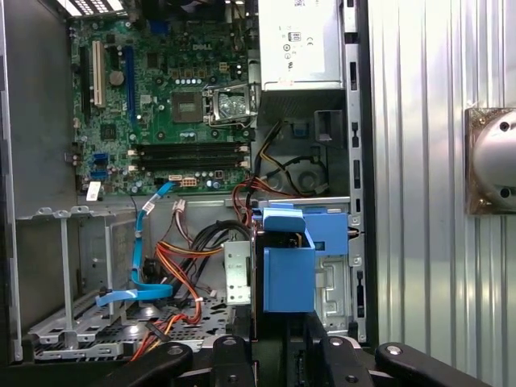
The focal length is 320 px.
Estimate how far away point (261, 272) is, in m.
0.128
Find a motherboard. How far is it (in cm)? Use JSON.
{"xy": [146, 76], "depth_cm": 43.6}
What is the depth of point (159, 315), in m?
0.386
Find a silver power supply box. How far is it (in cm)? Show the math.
Location: (301, 52)
Edges: (260, 60), (343, 59)
Span in the image = √((343 − 260)² + (60 − 59)²) = 83 px
Physical span ≈ 7.9 cm
Distance = focal length × physical span ÷ span in the image = 320 × 7.9 ÷ 83 = 30.5 cm
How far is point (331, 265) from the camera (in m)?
0.303
